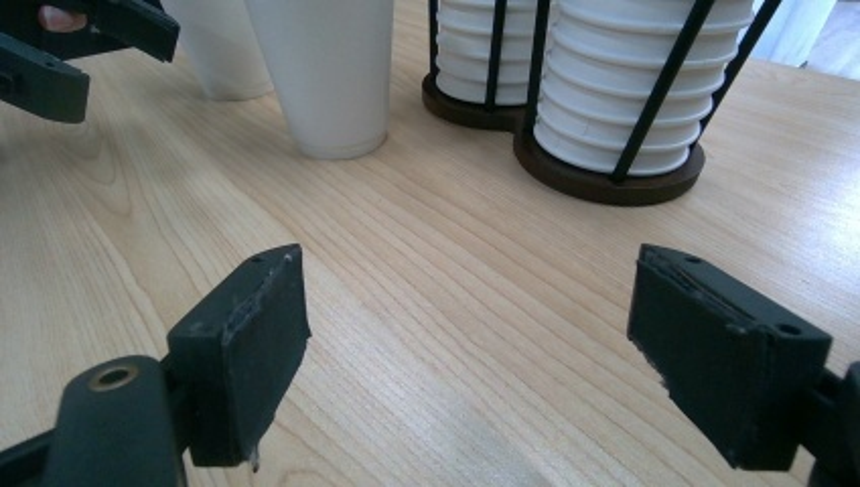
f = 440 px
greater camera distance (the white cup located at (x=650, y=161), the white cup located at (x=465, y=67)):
The white cup located at (x=465, y=67).
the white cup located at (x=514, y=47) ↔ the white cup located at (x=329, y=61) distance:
114 mm.
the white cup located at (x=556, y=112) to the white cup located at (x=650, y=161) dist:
54 mm.
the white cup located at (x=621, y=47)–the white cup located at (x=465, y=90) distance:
119 mm.
